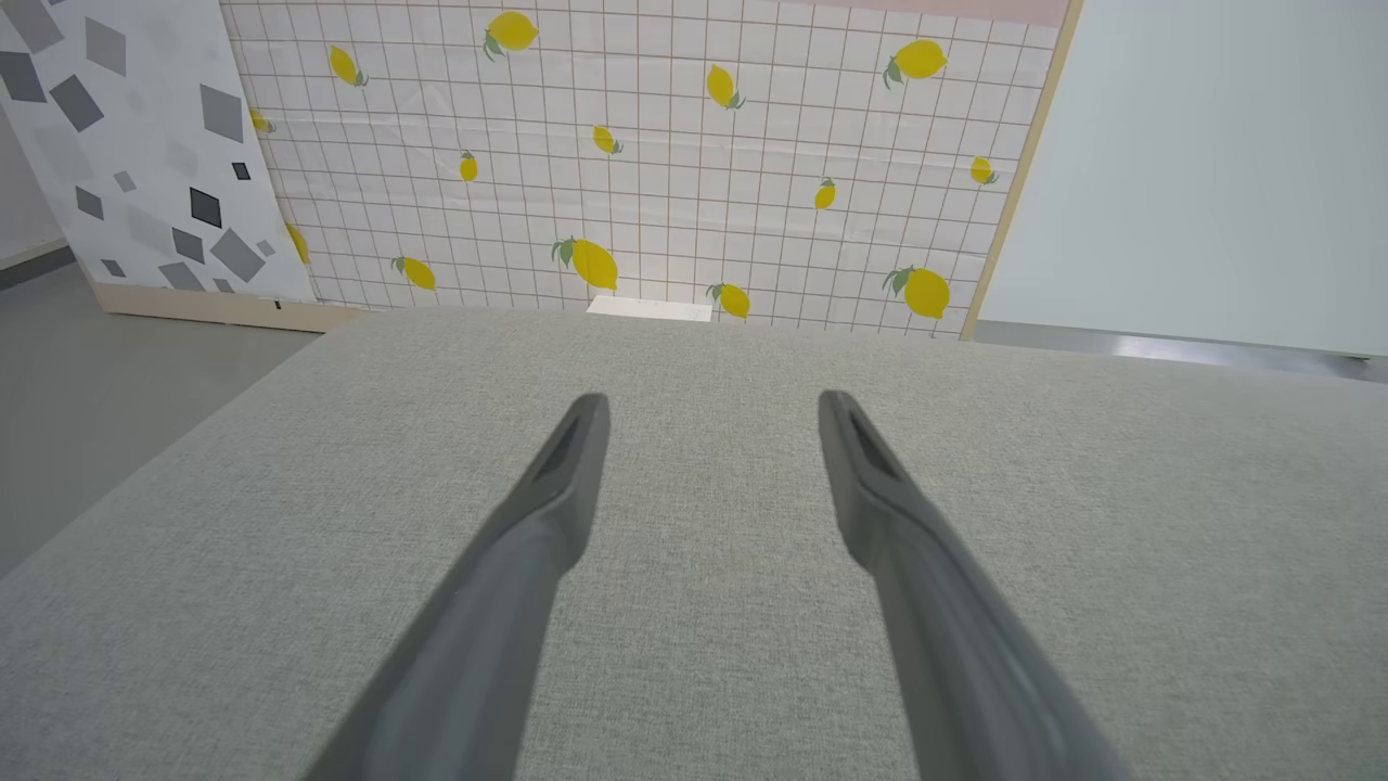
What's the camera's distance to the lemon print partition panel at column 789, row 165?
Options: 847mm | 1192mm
847mm
